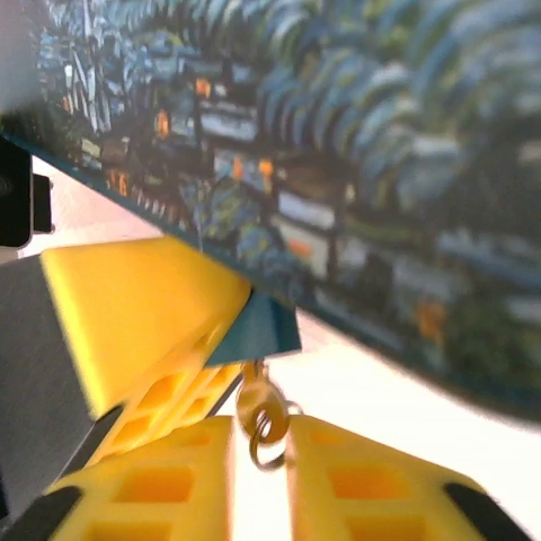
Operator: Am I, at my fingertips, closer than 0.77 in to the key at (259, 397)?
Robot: yes
